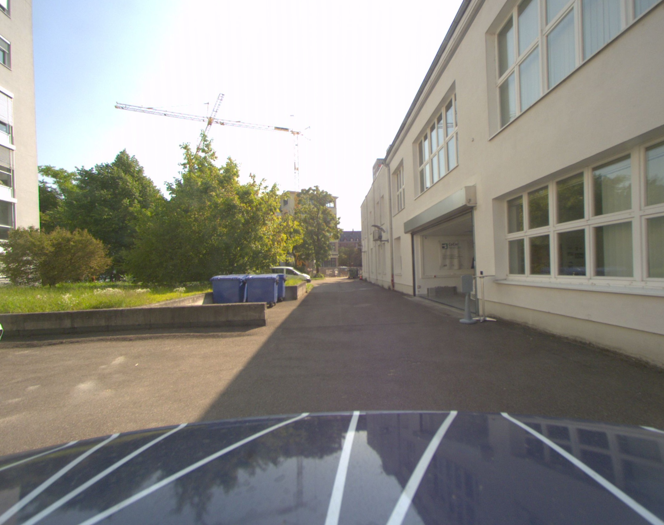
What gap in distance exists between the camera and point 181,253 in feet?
48.1

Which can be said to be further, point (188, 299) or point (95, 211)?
point (95, 211)

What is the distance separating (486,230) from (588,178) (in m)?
2.80

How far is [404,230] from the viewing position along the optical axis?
15.4 meters

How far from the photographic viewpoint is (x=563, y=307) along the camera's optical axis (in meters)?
4.76

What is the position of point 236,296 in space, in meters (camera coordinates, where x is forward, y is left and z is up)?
(11.84, 3.71, -1.37)

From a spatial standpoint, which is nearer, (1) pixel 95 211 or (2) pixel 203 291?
(2) pixel 203 291

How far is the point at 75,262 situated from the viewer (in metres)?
16.0

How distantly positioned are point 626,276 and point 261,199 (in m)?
15.8

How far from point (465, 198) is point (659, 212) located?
14.5 ft

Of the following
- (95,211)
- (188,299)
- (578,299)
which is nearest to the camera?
(578,299)

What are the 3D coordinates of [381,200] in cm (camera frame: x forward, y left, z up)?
(2157, -392, 471)

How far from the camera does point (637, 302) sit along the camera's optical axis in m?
3.71

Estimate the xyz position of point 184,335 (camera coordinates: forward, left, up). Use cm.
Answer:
(718, 346, -175)

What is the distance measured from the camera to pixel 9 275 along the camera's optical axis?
14.8 metres

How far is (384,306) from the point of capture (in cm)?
1221

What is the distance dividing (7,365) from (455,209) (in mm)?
10711

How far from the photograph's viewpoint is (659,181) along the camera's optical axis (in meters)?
3.76

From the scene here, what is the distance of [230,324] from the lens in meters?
7.25

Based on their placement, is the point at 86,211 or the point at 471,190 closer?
the point at 471,190

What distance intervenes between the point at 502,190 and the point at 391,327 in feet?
14.3

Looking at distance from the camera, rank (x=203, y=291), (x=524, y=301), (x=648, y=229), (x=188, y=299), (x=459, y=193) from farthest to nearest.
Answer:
(x=203, y=291) > (x=188, y=299) > (x=459, y=193) > (x=524, y=301) > (x=648, y=229)

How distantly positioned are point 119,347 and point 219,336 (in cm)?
197
